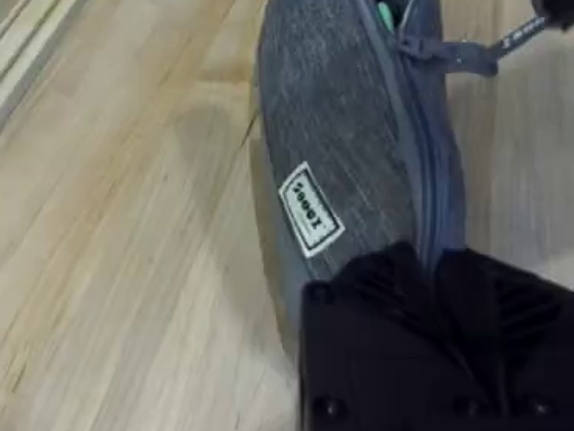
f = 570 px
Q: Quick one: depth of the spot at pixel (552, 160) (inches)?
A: 12in
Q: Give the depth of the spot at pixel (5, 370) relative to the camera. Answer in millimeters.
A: 249mm
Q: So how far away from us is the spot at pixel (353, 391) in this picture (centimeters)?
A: 11cm
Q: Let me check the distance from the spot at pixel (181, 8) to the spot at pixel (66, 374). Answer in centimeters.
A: 26cm
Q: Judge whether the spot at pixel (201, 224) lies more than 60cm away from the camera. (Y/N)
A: N
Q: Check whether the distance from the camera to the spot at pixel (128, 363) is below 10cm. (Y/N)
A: N
